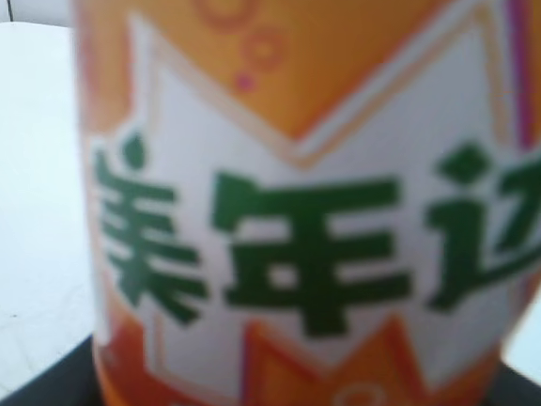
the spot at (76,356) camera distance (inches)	3.4
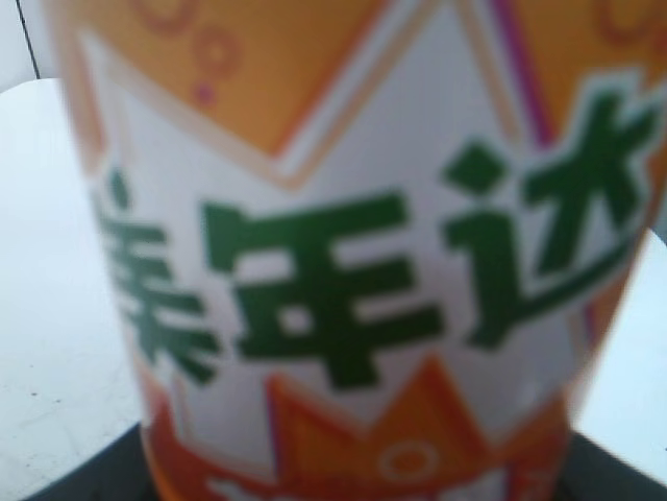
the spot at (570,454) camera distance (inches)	3.0
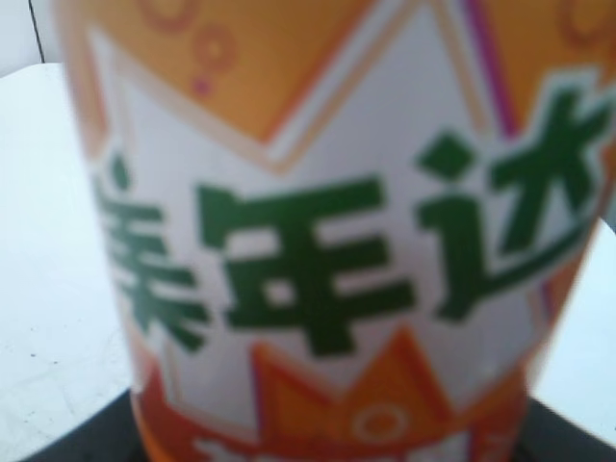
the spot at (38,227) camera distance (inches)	10.8
